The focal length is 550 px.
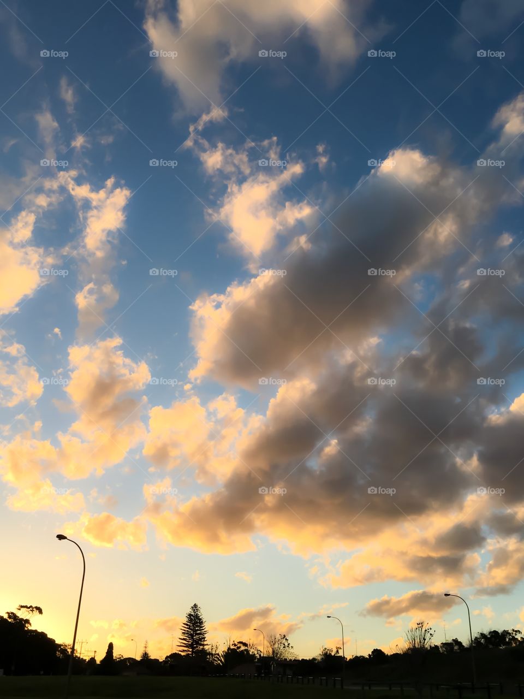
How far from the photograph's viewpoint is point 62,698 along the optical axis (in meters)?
46.7

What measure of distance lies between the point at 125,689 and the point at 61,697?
7.55 meters

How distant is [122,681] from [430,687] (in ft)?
106

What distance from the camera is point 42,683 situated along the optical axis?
5469 centimetres

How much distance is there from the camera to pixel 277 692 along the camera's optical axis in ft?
164

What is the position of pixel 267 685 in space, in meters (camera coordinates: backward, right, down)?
(-56.94, 0.59, 34.63)

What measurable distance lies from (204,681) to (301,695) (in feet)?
62.8

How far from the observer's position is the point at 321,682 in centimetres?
6444

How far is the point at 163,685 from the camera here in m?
56.9

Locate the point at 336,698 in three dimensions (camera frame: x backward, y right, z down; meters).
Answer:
(-45.72, 6.18, 28.89)

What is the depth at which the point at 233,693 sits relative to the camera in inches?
2002

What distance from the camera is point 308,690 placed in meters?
50.4

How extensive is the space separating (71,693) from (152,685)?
377 inches

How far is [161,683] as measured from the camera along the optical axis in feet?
191

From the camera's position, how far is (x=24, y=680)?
5738cm

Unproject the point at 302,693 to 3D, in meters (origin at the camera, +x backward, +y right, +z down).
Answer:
(-48.03, 3.49, 29.97)
